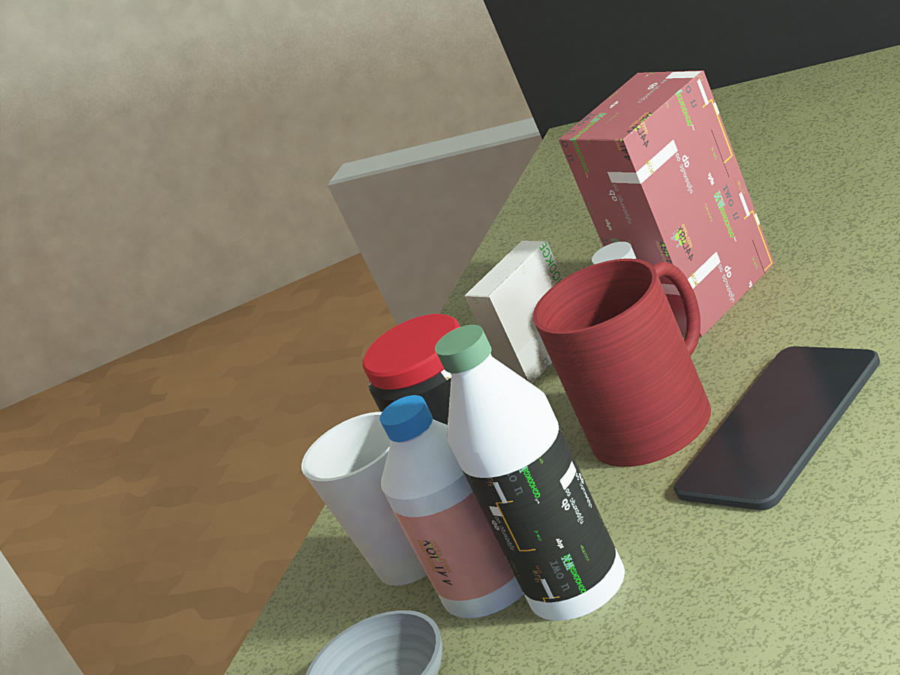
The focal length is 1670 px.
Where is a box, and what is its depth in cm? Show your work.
Pixel: (514, 306)
Edges: (501, 260), (550, 364)
Apparent span = sqrt((550 - 501)**2 + (364 - 260)**2) = 115 px
Actual span ~ 8.9 cm
Depth = focal length * actual span / apparent span = 1670 * 8.9 / 115 = 129.2 cm
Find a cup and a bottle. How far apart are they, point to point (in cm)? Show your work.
Cup: pixel (362, 495), depth ~ 107.8 cm
Bottle: pixel (442, 514), depth ~ 102.1 cm
Offset in the image plane ~ 5.2 cm
Depth offset = 107.8 - 102.1 = 5.7 cm
Total distance = sqrt(offset in the image plane**2 + depth offset**2) = sqrt(5.2**2 + 5.7**2) = 7.7 cm
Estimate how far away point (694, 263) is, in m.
1.224
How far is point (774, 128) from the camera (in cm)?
149.0
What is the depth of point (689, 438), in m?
1.127
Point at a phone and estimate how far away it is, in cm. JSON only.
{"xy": [777, 427], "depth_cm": 108.7}
